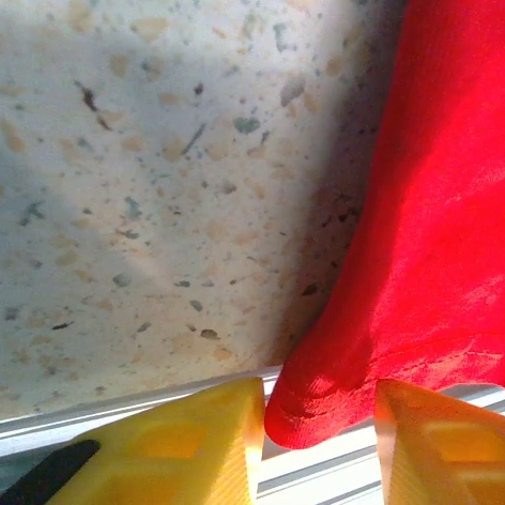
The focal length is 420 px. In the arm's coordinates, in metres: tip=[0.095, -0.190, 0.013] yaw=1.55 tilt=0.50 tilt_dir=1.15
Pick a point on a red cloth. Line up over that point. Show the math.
Red cloth: at (500, 264)
Going straight down, the gripper lands at: (319, 400)
Offset right in the image ≈ 0.038 m
Offset up in the image ≈ 0.029 m
Image right, in the arm's axes = (cos(yaw), sin(yaw)) = (cos(1.55), sin(1.55)) = (0.021, 1.000)
Image up, in the arm's axes = (-sin(yaw), cos(yaw)) = (-1.000, 0.021)
Move = offset right · image right + offset up · image up = 0.038 · (0.021, 1.000) + 0.029 · (-1.000, 0.021) = (-0.028, 0.039) m
New position = tip + move = (0.095, -0.190) + (-0.028, 0.039) = (0.067, -0.151) m
Distance to move = √((-0.028)² + 0.039²) = 0.048 m
Already lined up (within 0.02 m)? 0.048 ≥ 0.02, so no
